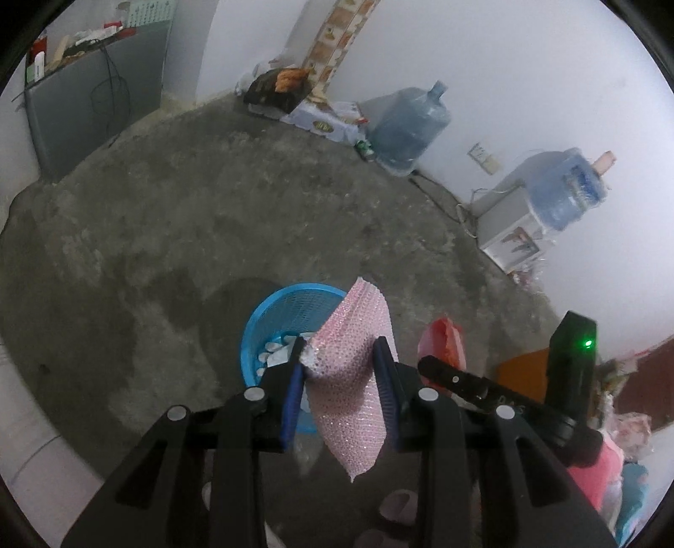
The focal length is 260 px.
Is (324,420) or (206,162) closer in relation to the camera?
(324,420)

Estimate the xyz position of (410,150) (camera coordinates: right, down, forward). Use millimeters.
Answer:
(324, -588, 1002)

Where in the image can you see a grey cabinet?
(93, 106)

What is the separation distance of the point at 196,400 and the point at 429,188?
1.274 m

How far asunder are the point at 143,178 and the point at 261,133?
484mm

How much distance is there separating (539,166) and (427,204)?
66.2 cm

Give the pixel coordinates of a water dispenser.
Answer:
[527, 219]

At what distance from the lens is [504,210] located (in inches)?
41.88

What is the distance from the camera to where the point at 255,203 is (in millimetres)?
718

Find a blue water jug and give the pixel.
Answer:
(409, 127)

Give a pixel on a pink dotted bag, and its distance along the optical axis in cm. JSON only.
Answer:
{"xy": [352, 380], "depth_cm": 12.1}

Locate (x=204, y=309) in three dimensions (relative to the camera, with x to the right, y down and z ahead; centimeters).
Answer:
(-30.6, 5.9, 54.2)

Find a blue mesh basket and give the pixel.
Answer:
[270, 312]

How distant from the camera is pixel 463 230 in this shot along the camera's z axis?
1155mm

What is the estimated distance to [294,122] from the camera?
3.050 ft

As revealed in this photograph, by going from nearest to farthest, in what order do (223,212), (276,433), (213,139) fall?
1. (276,433)
2. (223,212)
3. (213,139)

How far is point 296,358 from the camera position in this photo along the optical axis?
100 millimetres

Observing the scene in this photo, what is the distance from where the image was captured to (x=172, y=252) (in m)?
0.555

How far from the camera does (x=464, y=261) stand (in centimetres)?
104.9

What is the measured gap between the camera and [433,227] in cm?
104.5

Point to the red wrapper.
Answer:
[442, 342]

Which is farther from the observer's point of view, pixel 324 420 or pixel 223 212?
pixel 223 212

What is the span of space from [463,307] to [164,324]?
0.983 m
